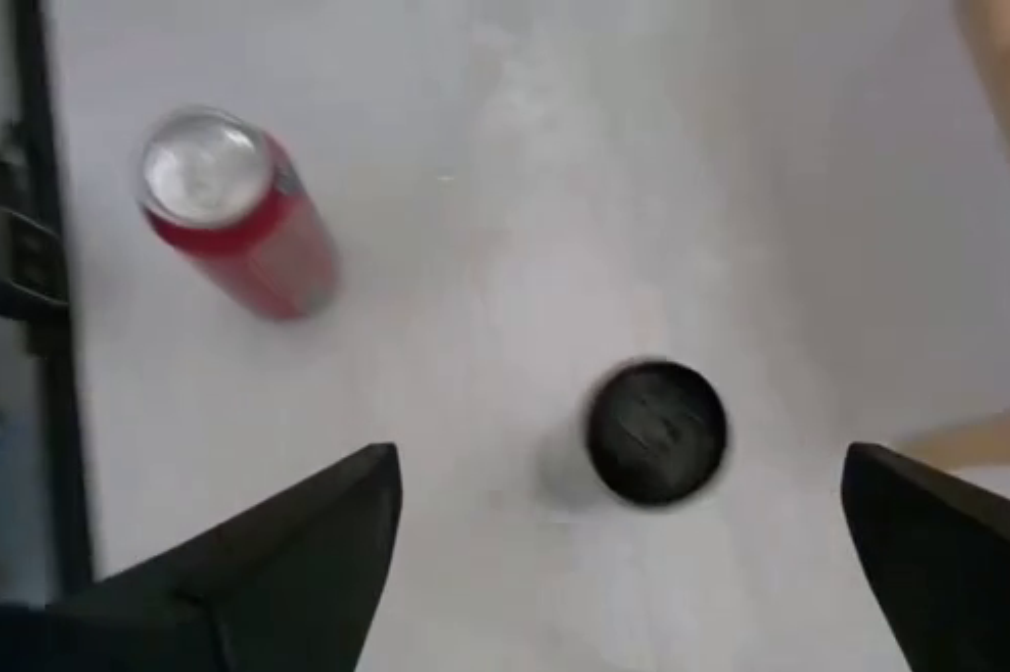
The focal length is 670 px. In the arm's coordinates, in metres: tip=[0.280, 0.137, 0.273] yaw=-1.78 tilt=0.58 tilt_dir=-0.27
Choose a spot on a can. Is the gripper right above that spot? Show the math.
Can: at (230, 211)
Going straight down, the gripper lands at: (565, 507)
Error right in the picture ≈ -0.145 m
Error up in the picture ≈ 0.116 m
Picture right, in the arm's axes = (cos(yaw), sin(yaw)) = (cos(-1.78), sin(-1.78)) = (-0.208, -0.978)
Picture up, in the arm's axes = (-sin(yaw), cos(yaw)) = (0.978, -0.208)
Move = error right × picture right + error up × picture up = -0.145 × (-0.208, -0.978) + 0.116 × (0.978, -0.208) = (0.144, 0.118) m
Target = tip + move = (0.280, 0.137) + (0.144, 0.118) = (0.424, 0.255) m
Length of the move = √(0.144² + 0.118²) = 0.186 m
Lined up (within 0.02 m)? 0.186 ≥ 0.02, so no
